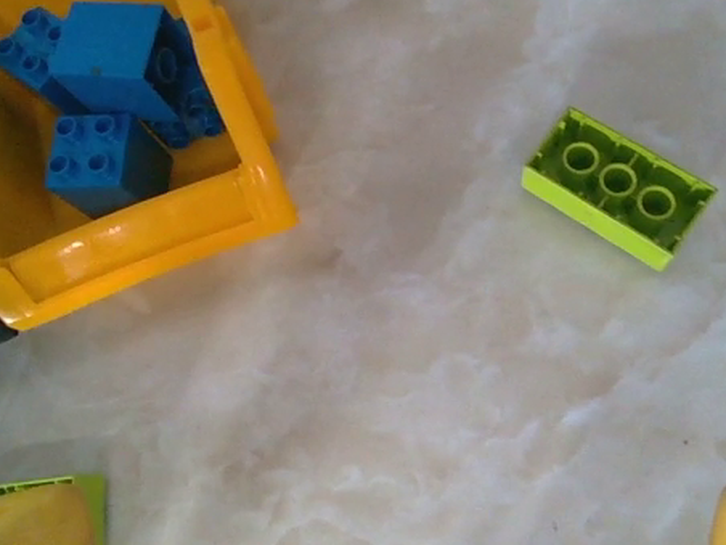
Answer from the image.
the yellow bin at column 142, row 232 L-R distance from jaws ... Left 0.095 meters.
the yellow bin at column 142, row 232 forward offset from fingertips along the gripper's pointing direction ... 0.150 meters.
